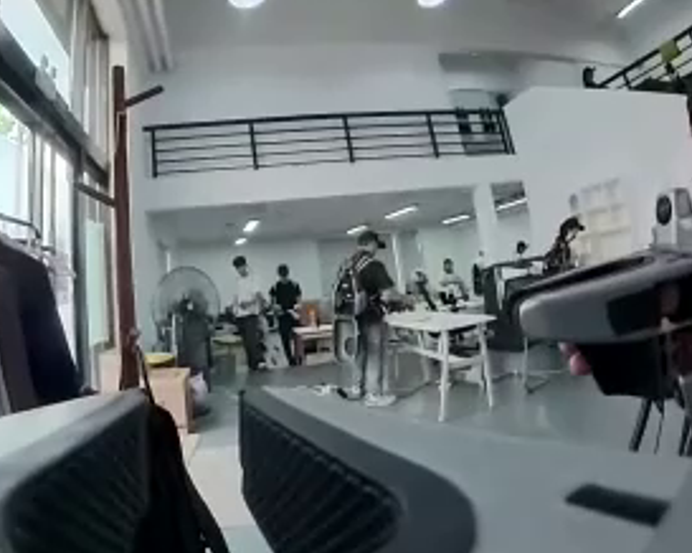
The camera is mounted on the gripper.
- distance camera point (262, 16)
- 490.7 cm
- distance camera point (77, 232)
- 259.6 cm
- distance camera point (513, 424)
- 289.2 cm
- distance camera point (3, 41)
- 117.9 cm
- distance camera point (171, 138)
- 472.7 cm
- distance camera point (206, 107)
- 487.2 cm
